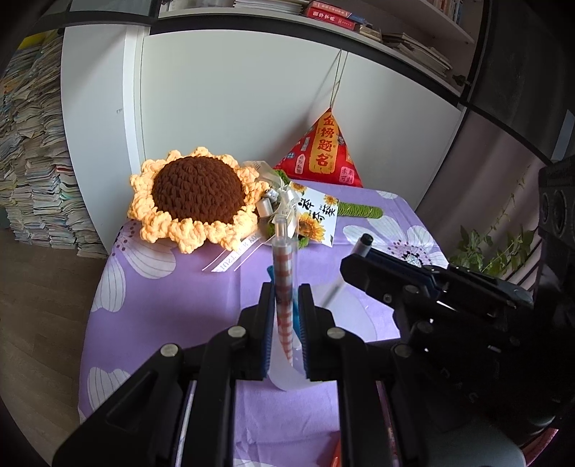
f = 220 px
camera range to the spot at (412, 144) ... 0.644 m
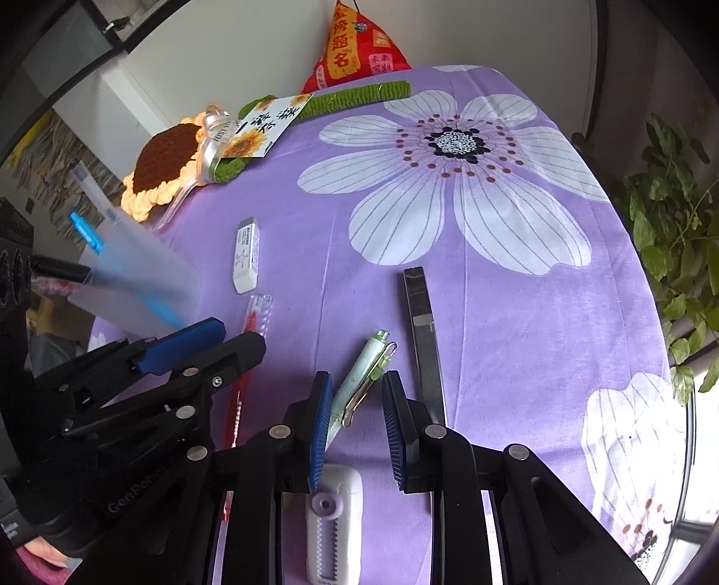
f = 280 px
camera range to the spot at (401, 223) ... 0.165 m
